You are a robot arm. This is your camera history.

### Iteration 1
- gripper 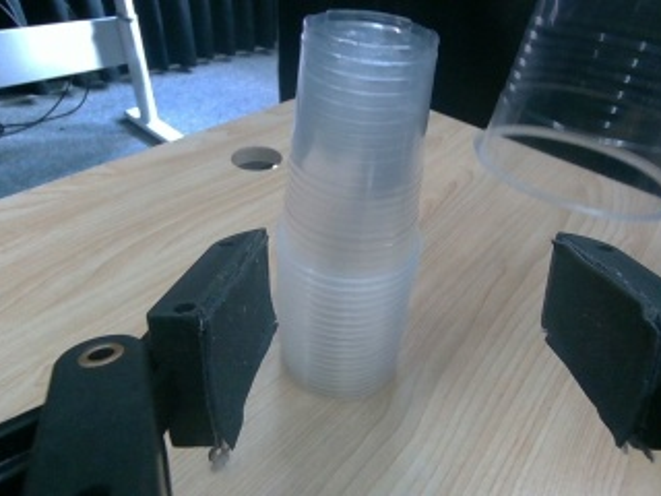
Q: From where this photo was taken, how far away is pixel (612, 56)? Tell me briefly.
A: Close to 4.5 inches.
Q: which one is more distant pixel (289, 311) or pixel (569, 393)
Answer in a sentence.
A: The more distant is pixel (569, 393).
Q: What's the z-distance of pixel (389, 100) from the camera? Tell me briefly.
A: Close to 6.1 inches.
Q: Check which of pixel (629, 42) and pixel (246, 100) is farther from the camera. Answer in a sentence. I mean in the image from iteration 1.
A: Pixel (246, 100) sits farther back.
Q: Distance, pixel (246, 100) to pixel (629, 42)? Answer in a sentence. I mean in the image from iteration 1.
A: I get 81.1 inches.

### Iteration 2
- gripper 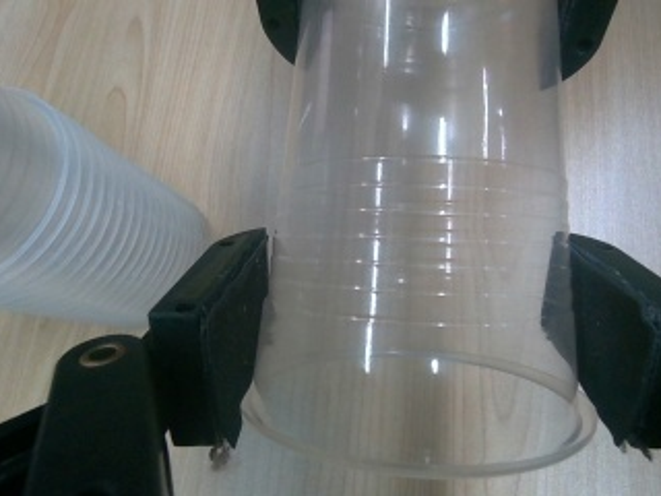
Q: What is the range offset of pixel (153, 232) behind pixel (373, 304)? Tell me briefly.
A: Estimated 4.3 inches.
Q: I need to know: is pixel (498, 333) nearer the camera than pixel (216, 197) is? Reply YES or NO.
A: YES
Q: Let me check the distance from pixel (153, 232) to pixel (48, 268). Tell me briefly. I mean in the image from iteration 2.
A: 1.7 inches or so.
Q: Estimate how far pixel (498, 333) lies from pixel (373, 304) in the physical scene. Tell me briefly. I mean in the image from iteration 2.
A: Somewhere around 0.8 inches.
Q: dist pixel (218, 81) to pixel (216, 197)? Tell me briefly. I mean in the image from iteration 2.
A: Roughly 2.8 inches.
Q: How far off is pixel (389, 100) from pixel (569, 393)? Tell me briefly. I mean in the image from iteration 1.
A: 8.3 inches
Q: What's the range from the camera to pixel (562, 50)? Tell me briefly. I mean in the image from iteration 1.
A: About 4.7 inches from the camera.
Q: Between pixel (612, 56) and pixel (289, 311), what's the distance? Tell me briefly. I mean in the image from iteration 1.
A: Approximately 6.5 inches.
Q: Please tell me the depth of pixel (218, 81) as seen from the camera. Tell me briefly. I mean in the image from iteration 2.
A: Maybe 10.1 inches.
